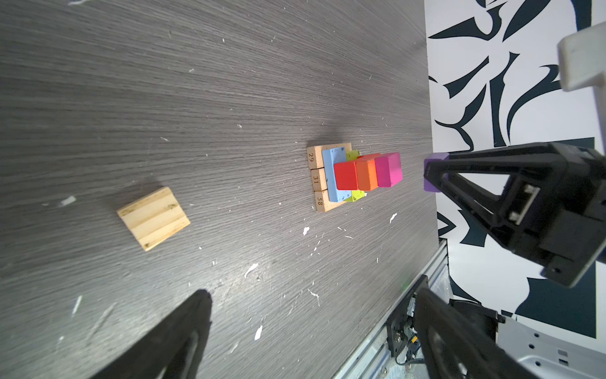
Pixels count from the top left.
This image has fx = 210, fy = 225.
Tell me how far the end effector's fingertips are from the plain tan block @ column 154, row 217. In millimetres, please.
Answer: 116 mm.
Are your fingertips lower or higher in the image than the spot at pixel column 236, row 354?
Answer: Higher.
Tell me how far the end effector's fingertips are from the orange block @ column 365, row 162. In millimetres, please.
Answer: 152 mm.
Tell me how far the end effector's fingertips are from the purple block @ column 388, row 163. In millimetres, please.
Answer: 159 mm.
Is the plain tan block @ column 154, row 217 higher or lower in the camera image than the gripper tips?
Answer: Higher.
